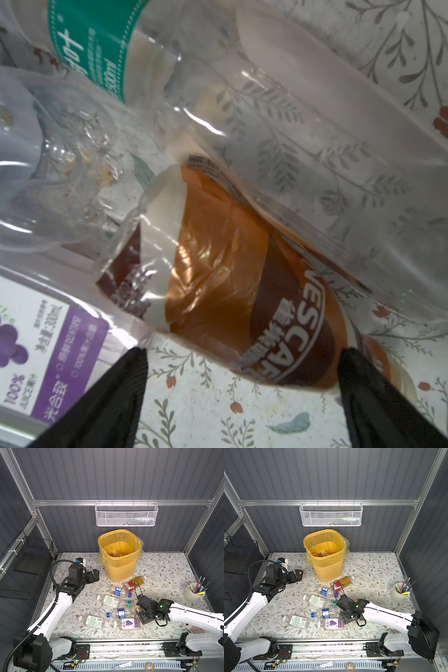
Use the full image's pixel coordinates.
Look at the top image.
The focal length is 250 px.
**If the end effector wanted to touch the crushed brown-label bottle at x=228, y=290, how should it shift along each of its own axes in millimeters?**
4 left, 31 up, 2 forward

